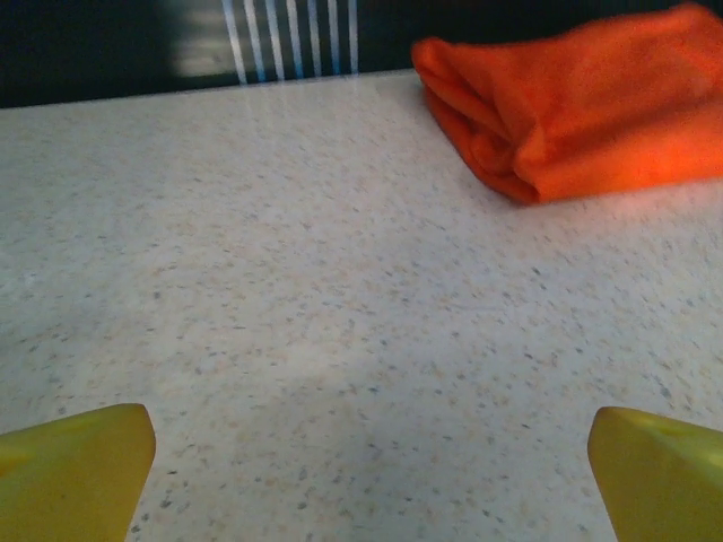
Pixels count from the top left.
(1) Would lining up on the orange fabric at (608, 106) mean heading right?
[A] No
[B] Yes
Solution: [B]
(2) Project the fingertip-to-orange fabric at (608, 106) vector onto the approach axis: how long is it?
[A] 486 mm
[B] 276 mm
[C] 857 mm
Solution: [B]
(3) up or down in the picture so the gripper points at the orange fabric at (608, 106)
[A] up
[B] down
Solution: [A]
